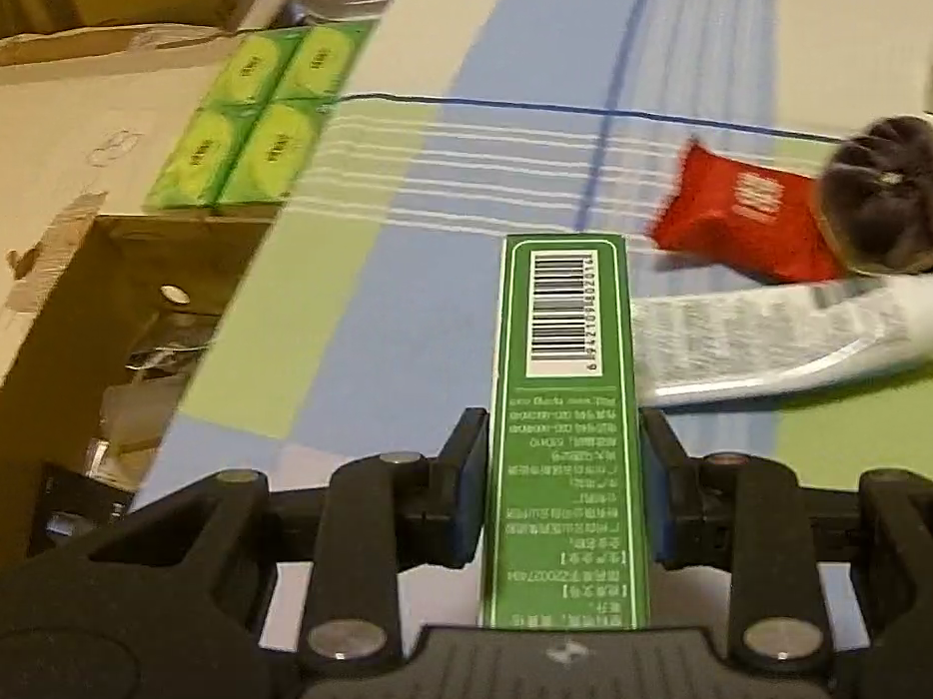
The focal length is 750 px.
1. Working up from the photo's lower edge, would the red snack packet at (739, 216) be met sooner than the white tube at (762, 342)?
no
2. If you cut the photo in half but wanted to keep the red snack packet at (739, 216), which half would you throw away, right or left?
left
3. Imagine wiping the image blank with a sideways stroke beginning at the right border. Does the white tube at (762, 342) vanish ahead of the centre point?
yes
